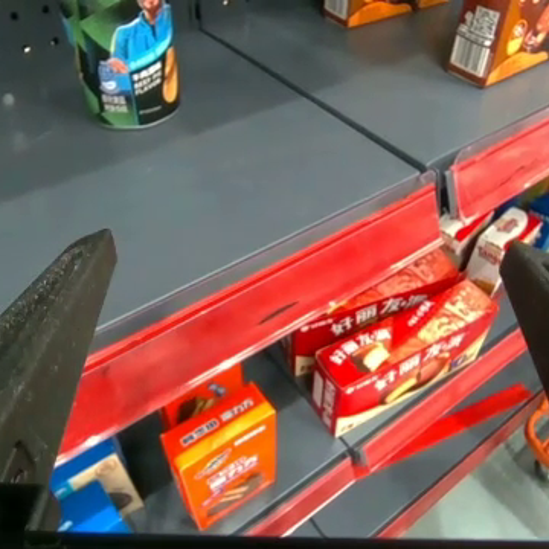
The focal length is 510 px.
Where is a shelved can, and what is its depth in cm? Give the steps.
Position in the image: (121, 29)
Edge pixels: (76, 66), (175, 56)
Size in pixels = √((175 - 76)² + (66 - 56)²) = 100 px
Physical size ≈ 6.3 cm
Depth = focal length · physical size / size in pixels = 510 · 6.3 / 100 = 32.1 cm
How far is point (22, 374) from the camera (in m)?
0.084
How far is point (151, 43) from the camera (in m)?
0.314
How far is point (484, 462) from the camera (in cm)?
106.9
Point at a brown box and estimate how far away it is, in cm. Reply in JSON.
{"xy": [517, 32], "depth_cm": 36.4}
